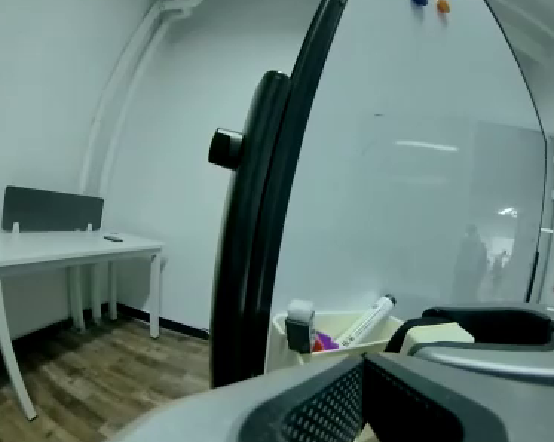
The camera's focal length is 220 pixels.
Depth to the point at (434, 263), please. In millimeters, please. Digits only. 229
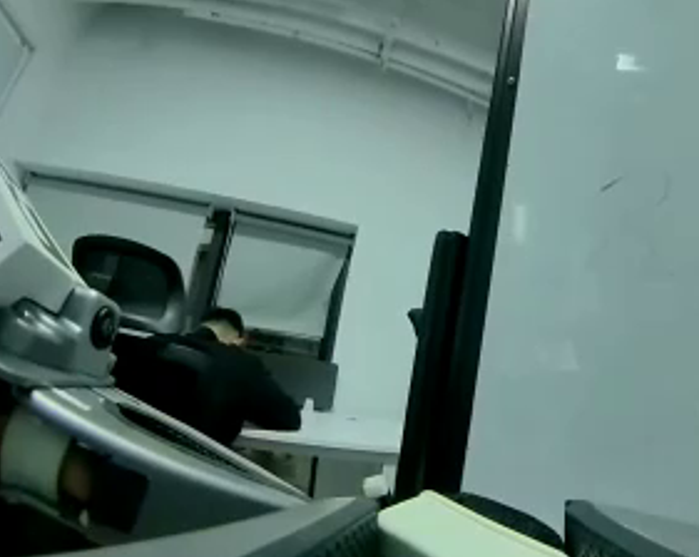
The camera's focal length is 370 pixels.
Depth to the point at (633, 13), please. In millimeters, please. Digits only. 161
